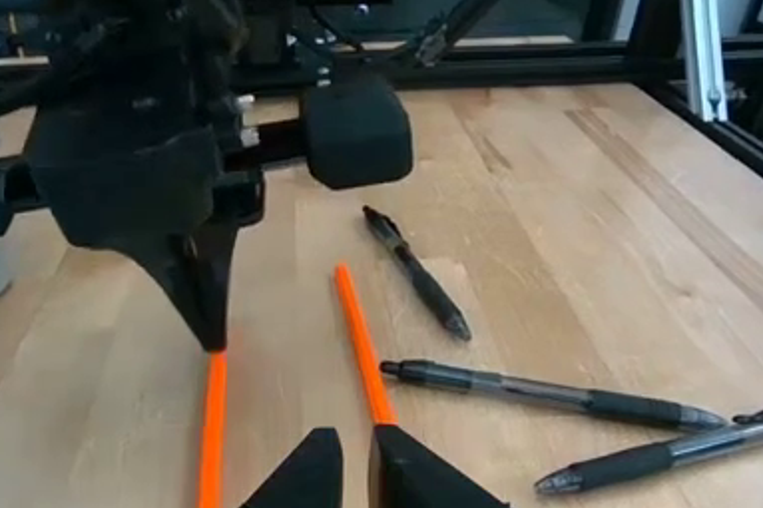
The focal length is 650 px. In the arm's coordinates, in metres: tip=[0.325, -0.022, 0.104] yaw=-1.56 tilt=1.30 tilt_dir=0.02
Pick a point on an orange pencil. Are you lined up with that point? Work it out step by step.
Orange pencil: at (367, 365)
Where the gripper would land if lowered vertically: below the image
Offset right in the image ~ 0.019 m
Offset up in the image ~ 0.156 m
Image right, in the arm's axes = (cos(yaw), sin(yaw)) = (cos(-1.56), sin(-1.56)) = (0.011, -1.000)
Image up, in the arm's axes = (-sin(yaw), cos(yaw)) = (1.000, 0.011)
Move = offset right * image right + offset up * image up = 0.019 * (0.011, -1.000) + 0.156 * (1.000, 0.011) = (0.156, -0.017) m
Target = tip + move = (0.325, -0.022) + (0.156, -0.017) = (0.481, -0.039) m
Distance to move = sqrt(0.156**2 + (-0.017)**2) = 0.157 m
Lined up (within 0.02 m)? 0.157 >= 0.02, so no
